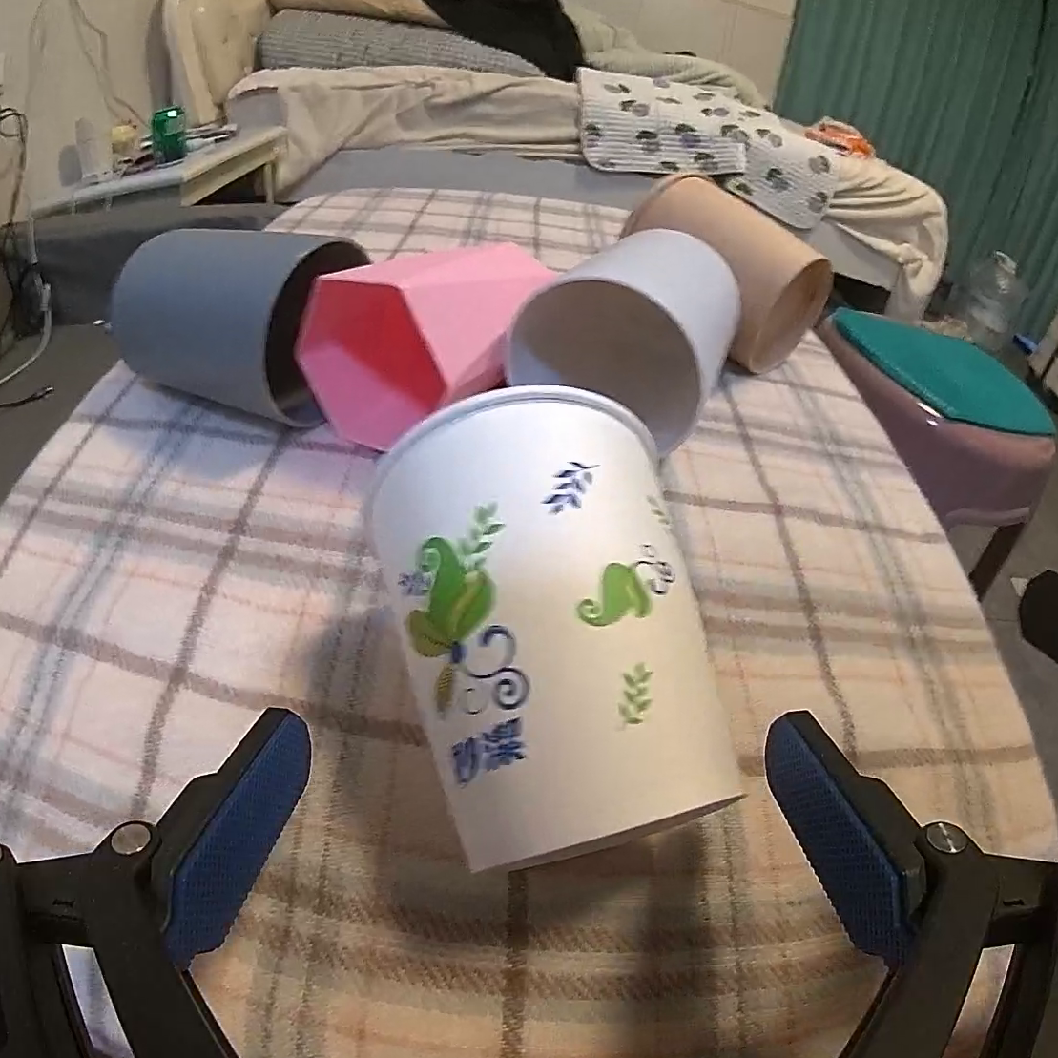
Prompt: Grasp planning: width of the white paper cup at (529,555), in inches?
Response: 2.1 inches

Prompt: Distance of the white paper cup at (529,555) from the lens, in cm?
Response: 9.6 centimetres

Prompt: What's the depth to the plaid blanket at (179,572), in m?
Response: 0.154 metres

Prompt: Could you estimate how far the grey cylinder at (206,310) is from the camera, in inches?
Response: 6.4 inches

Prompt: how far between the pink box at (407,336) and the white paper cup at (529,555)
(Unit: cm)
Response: 10.3 centimetres

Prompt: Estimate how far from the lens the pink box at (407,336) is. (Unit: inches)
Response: 6.5 inches

